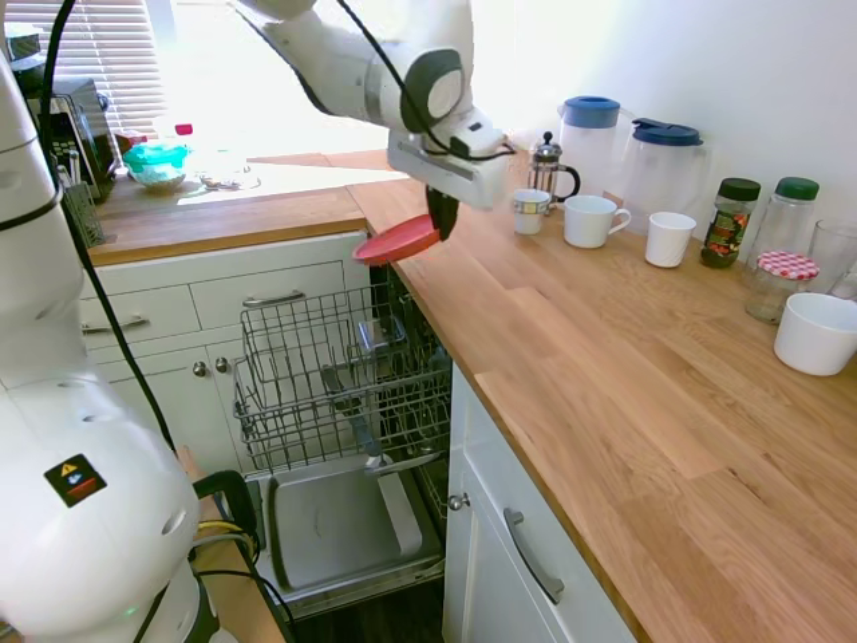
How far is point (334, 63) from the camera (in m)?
0.570
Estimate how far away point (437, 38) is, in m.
0.561
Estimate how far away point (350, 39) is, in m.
0.569
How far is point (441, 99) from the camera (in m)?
0.574
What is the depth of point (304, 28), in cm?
53.3
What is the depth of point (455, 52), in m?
0.575
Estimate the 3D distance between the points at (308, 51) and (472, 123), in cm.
21.7
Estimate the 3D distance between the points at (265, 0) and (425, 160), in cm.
36.7
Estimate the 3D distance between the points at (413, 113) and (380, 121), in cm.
4.5
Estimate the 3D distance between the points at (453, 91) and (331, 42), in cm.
14.5
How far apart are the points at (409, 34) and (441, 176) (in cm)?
20.9
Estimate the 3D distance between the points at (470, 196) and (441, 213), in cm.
8.8
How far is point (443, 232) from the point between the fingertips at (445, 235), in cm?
2.1
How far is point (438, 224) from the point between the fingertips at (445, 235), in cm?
2.9
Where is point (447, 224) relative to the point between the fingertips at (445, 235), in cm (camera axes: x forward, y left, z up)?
-3.4, -0.3, 1.1
